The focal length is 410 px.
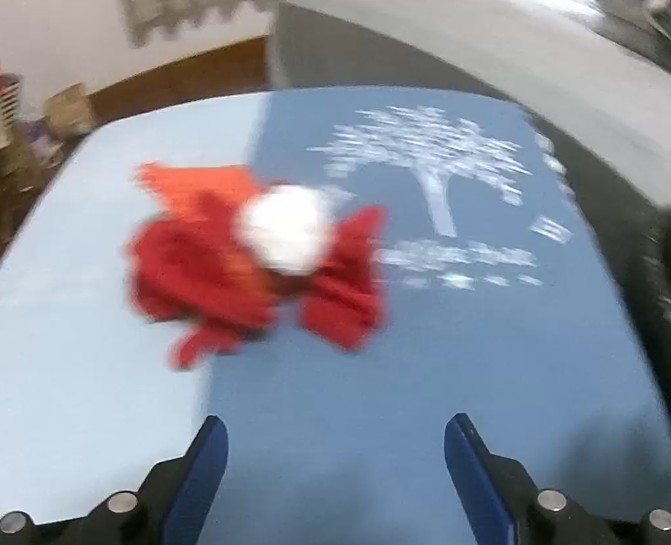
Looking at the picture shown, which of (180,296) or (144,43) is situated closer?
(180,296)

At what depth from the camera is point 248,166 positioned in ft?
1.262

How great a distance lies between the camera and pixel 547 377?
224 mm

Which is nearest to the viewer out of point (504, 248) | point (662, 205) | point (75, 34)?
point (504, 248)

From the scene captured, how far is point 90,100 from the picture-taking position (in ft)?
5.599

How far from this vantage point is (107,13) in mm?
1461

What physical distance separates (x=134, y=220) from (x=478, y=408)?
0.326 metres

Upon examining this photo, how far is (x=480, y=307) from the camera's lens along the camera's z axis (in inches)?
10.29

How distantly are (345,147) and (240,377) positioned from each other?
0.258 meters

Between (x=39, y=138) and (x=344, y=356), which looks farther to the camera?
(x=39, y=138)

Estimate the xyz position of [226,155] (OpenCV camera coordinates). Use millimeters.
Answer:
(-113, -124, 401)

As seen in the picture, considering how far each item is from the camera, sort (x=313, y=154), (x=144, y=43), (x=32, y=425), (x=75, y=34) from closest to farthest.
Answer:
(x=32, y=425) → (x=313, y=154) → (x=75, y=34) → (x=144, y=43)

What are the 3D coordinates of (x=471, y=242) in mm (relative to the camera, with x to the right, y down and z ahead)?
(105, -24, 302)

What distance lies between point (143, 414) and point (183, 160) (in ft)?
0.922

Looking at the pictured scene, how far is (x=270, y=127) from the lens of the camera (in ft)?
1.419

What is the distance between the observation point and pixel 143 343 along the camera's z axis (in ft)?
0.831

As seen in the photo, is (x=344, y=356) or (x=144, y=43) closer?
(x=344, y=356)

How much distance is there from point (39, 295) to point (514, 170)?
0.465 m

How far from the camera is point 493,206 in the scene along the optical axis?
0.331m

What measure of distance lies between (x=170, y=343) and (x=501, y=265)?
0.798 feet

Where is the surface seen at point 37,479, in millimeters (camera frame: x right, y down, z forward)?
(-198, 129, 185)

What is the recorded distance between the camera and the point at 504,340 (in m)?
0.244

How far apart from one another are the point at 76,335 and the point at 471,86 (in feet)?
2.668
